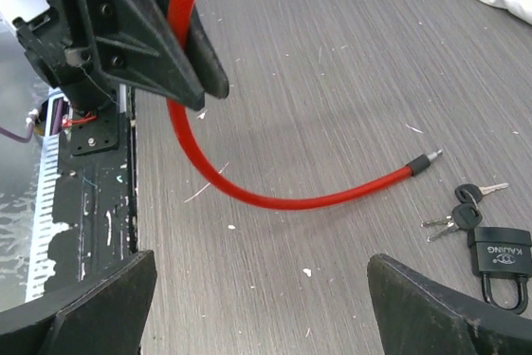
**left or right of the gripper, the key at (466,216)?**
right

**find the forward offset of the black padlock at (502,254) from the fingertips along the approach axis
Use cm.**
roughly 12.6cm

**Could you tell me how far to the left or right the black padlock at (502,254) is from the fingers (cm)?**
right: 23.9cm

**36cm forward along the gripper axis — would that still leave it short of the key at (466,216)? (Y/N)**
N

